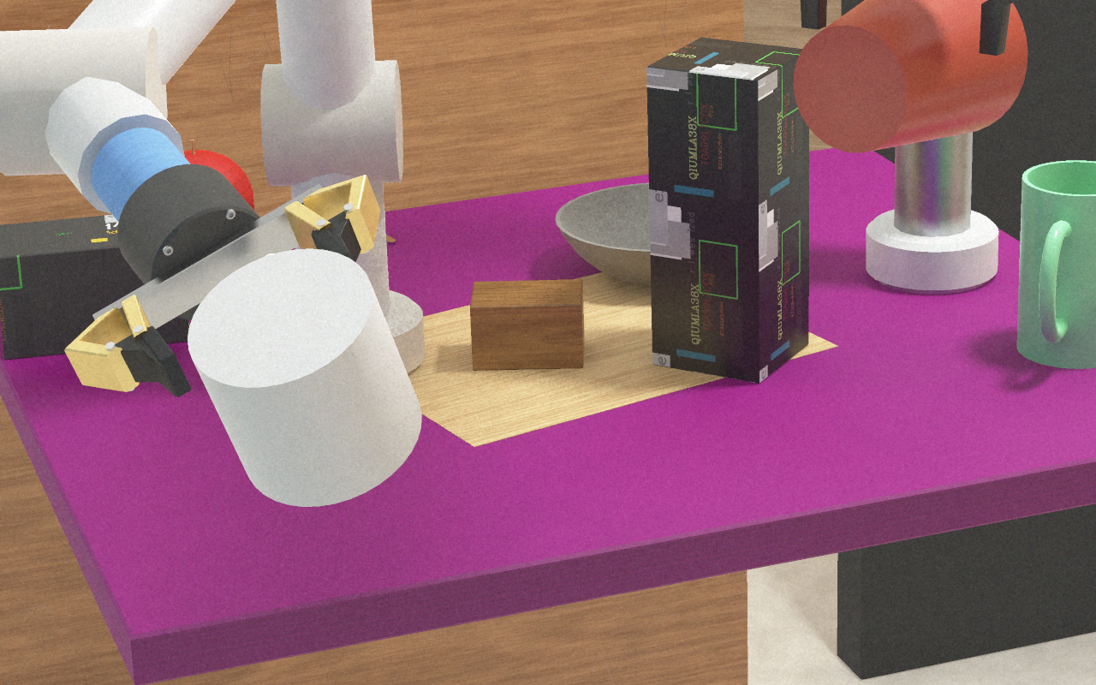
The mug near (x=306, y=377) is at a depth of 1.19 meters.
The box near (x=728, y=209) and the cup near (x=906, y=74) are 0.37 meters apart.
The spot at (x=954, y=564) appears at a camera distance of 3.06 meters.
